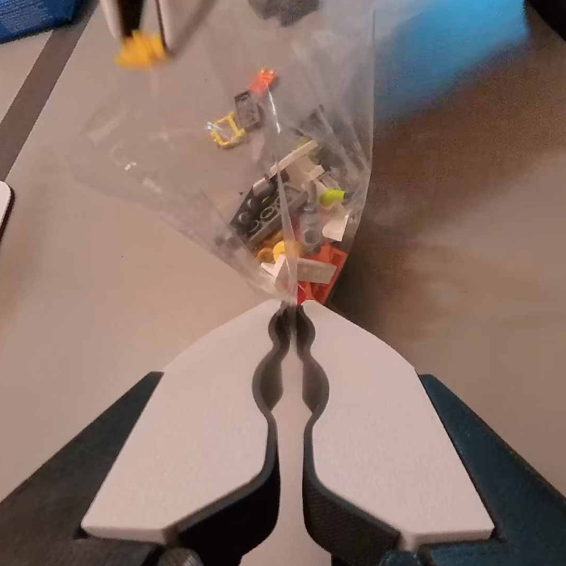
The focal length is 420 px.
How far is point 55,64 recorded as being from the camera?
45.5 cm

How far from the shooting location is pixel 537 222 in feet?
0.66

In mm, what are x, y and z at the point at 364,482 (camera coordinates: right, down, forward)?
(14, 34, 67)

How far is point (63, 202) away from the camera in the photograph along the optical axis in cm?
33.2

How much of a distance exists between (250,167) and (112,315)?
14.1cm

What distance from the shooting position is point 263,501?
0.07m

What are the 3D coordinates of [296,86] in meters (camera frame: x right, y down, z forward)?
(0.009, -0.125, 0.295)

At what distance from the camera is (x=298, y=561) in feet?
0.51

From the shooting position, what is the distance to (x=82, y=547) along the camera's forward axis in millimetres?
57

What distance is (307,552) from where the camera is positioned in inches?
6.17

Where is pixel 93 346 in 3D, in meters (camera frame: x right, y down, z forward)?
(-0.111, 0.039, 0.250)

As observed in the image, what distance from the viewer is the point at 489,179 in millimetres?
223

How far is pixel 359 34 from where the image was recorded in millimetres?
310
